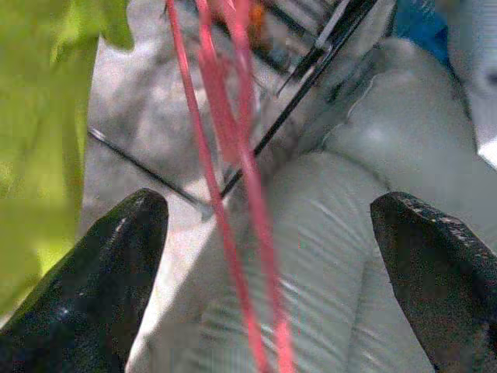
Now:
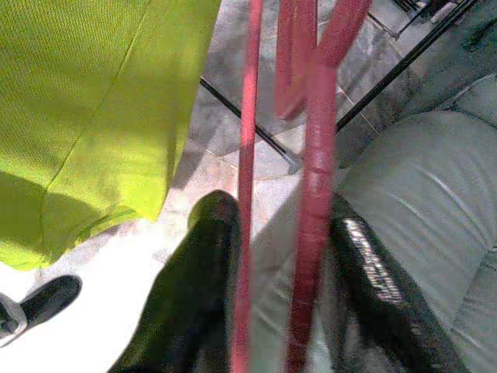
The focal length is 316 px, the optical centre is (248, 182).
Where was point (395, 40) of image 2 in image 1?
[276, 97]
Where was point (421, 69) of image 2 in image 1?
[300, 119]
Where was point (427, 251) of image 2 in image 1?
[323, 265]
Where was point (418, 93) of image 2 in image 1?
[301, 138]
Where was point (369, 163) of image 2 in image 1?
[267, 200]
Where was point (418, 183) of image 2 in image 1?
[307, 210]
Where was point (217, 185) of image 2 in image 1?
hidden
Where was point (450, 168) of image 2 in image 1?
[328, 195]
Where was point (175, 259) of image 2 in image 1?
on the gripper
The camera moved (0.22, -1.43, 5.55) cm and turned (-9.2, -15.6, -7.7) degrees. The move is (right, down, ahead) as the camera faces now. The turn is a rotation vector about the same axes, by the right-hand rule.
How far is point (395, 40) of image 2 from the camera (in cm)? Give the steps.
Same point in image 1: (276, 97)
Lens distortion: small
Without the rotation = (276, 97) rotated by (9.2, 15.6, 7.7) degrees = (389, 42)
Disparity in x = 389 − 395 = -6 px, too small to triangulate
Depth by eye ≈ 100.4 cm
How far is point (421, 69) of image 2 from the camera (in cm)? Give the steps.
Same point in image 1: (300, 119)
Lens distortion: small
Without the rotation = (300, 119) rotated by (9.2, 15.6, 7.7) degrees = (413, 70)
Disparity in x = 413 − 421 = -8 px, too small to triangulate
Depth by eye ≈ 99.5 cm
